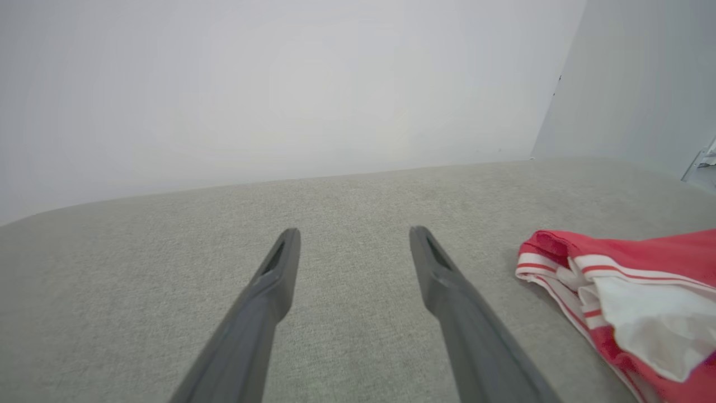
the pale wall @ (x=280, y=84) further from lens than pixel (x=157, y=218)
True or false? true
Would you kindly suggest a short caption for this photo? Open gripper near a crumpled striped cloth
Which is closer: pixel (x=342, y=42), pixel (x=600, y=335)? pixel (x=600, y=335)
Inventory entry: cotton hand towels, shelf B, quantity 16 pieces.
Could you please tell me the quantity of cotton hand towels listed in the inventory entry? The entry lists 16 pieces.
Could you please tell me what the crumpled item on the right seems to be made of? It seems to be made of soft fabric.
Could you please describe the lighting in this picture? The lighting is soft and fairly even, with no harsh shadows.
